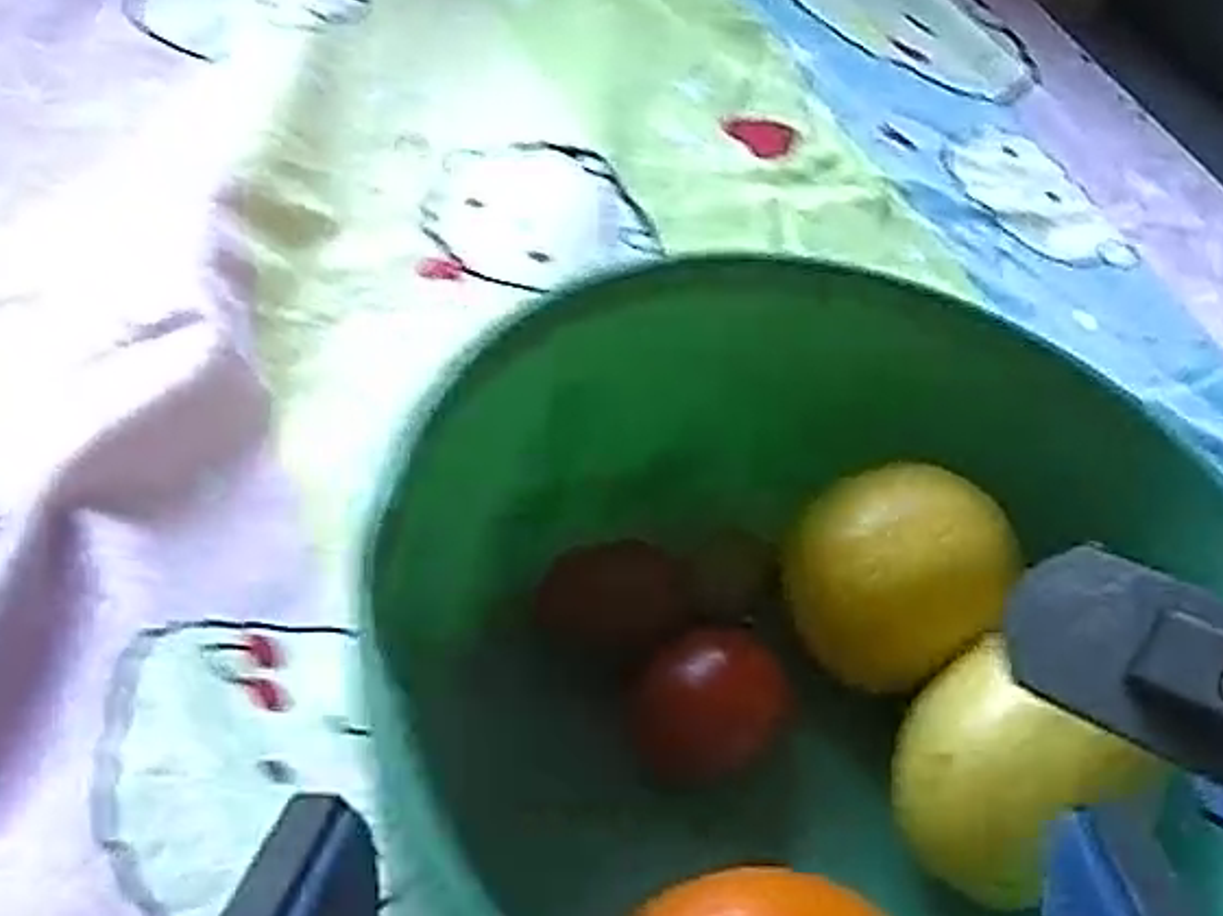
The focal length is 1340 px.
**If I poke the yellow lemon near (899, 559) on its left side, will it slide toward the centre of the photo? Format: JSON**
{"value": "no"}

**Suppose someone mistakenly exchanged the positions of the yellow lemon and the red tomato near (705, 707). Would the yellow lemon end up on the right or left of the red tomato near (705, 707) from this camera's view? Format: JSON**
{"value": "left"}

